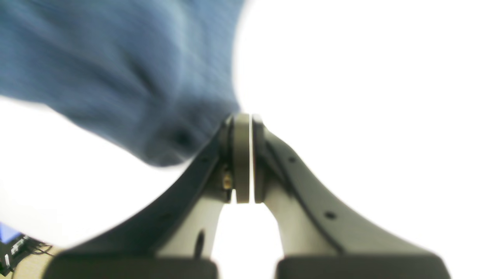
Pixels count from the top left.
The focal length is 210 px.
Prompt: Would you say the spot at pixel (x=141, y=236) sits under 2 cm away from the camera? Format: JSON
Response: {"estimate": false}

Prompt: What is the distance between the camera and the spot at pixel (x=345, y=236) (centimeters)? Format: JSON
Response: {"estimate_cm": 5.0}

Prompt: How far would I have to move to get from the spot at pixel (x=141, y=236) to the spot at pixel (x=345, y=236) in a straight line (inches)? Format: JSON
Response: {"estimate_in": 1.9}

